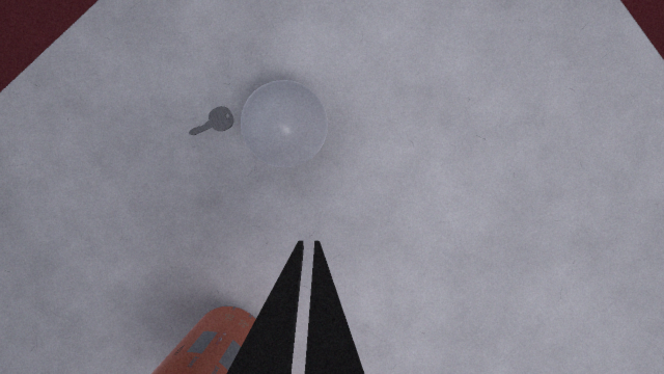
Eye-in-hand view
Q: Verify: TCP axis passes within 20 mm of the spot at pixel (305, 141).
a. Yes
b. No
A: a. Yes
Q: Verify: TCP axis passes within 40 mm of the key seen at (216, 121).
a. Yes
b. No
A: b. No
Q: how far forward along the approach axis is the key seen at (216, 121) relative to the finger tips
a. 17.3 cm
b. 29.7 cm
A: a. 17.3 cm
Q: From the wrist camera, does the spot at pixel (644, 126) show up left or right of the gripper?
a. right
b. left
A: a. right
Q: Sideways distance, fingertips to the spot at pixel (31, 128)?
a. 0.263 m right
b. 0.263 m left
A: b. 0.263 m left
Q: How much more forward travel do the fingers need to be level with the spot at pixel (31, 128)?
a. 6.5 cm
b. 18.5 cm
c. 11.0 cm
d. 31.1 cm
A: b. 18.5 cm
